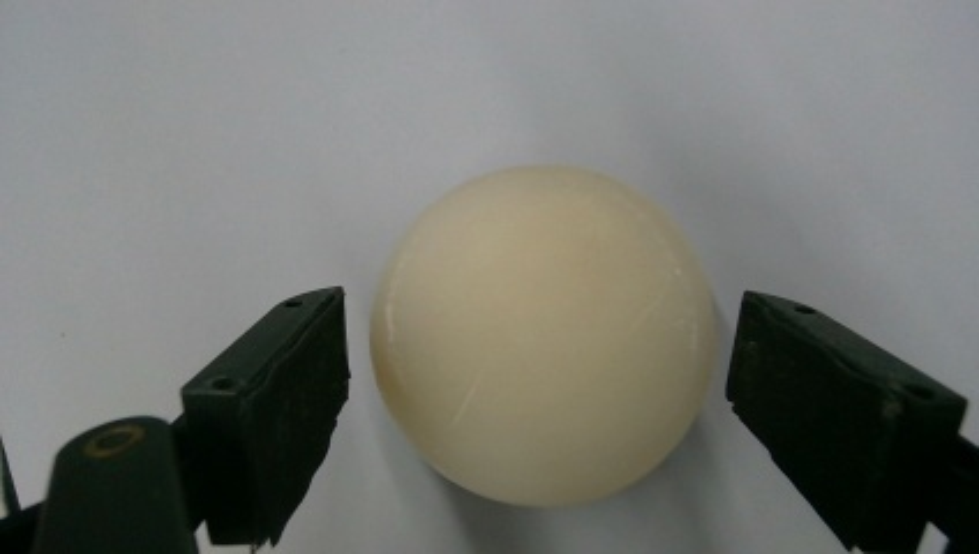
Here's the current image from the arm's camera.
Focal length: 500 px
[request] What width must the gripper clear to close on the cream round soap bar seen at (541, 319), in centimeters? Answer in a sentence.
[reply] The cream round soap bar seen at (541, 319) is approximately 6.6 centimeters in width.
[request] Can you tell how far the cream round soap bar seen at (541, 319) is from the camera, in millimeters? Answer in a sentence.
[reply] The distance from the camera to the cream round soap bar seen at (541, 319) is 94 millimeters.
